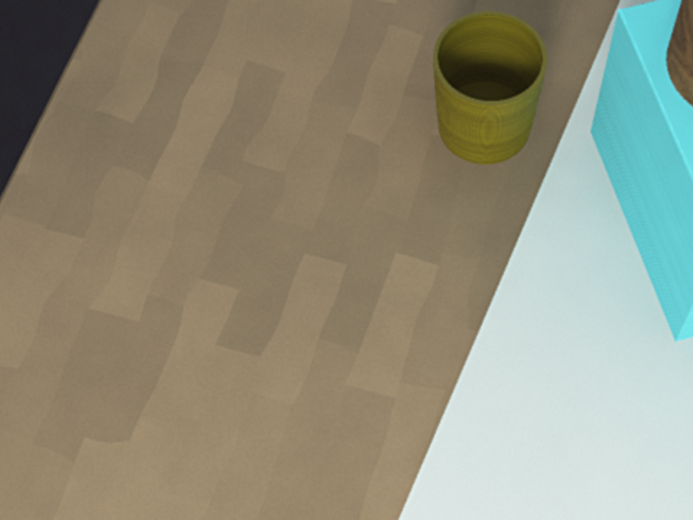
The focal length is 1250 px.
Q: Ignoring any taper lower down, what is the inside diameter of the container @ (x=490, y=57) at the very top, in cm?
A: 3.2
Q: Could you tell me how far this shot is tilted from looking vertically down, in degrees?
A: 26
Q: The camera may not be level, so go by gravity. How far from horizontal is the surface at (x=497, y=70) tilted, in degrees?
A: 86
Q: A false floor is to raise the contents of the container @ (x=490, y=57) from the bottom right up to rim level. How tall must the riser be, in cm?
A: 3.4
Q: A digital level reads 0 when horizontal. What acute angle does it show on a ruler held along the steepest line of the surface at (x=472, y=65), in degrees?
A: 87
